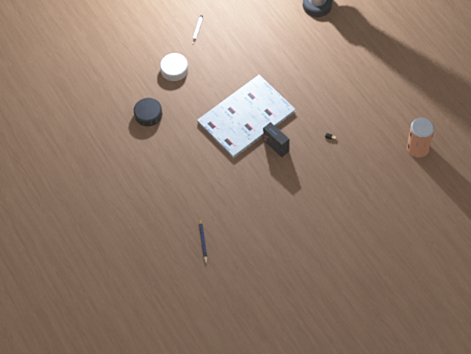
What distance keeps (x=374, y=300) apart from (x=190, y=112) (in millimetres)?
806

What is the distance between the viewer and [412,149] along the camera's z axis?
10.504 ft

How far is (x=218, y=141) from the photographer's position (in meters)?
3.265

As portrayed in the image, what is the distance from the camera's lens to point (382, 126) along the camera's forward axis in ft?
10.787

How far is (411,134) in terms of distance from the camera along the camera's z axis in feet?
10.338

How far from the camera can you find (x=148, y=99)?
10.900 feet

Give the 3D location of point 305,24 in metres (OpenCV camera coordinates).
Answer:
(0.219, -0.479, 3.482)

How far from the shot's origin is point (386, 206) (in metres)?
3.156

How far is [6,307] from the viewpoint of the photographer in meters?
3.045

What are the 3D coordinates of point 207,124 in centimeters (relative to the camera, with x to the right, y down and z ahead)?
(-8.2, -15.7, 329.5)

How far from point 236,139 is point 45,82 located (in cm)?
63.1

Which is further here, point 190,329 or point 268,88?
point 268,88

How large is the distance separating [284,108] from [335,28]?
13.75 inches

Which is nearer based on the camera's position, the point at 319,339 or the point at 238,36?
the point at 319,339

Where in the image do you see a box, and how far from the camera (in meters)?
(276, 139), 3.194 meters

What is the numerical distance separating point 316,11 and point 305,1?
0.163 ft

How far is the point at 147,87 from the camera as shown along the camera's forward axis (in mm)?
3387

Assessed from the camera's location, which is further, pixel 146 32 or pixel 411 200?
pixel 146 32
